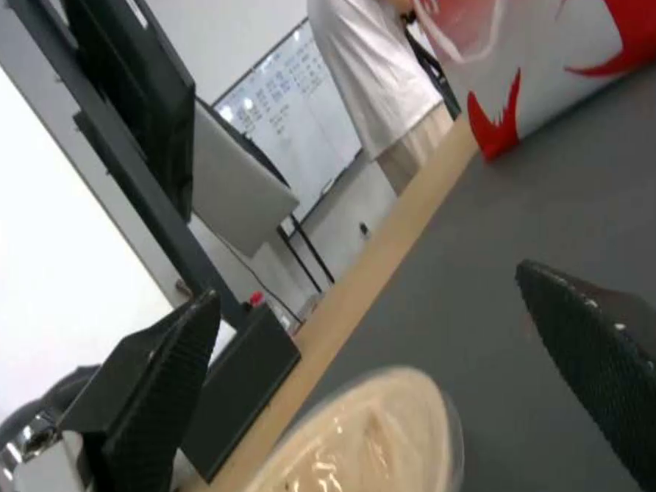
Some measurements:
**Question:** Is pixel 526,35 nearer to the point the photo was taken from than pixel 550,406? (Y/N)
**Answer:** N.

**Question:** How far off is pixel 215,73 from pixel 526,35? I need it in centimeters. Just the number.
**Answer:** 261.6

**Question:** Pixel 492,168 from pixel 69,315, distance? I need it in centimeters. Just the number.
**Answer:** 68.7

**Question:** Range to pixel 215,73? I need it in centimeters. Just the number.
**Answer:** 266.2

**Question:** Quick one: pixel 69,315 nearer the lens than pixel 466,278? (Y/N)
**Answer:** N.

**Question:** Does pixel 51,152 lie farther from the camera than pixel 492,168? (Y/N)
**Answer:** Y.

